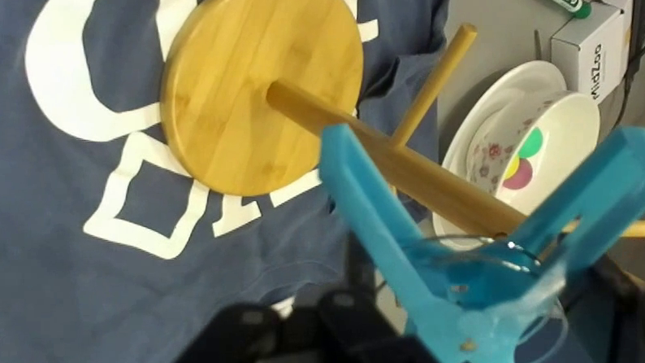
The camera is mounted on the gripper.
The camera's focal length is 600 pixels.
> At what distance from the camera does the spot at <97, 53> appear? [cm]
Somewhere near 34.0 cm.
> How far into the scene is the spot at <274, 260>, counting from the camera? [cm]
Maybe 52.5 cm.
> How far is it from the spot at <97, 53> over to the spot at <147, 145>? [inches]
It comes to 2.7 in.
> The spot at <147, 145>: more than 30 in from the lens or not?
no
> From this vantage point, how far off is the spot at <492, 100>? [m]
The spot at <492, 100> sits about 0.595 m away.
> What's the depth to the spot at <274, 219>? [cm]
I'd estimate 50.1 cm.
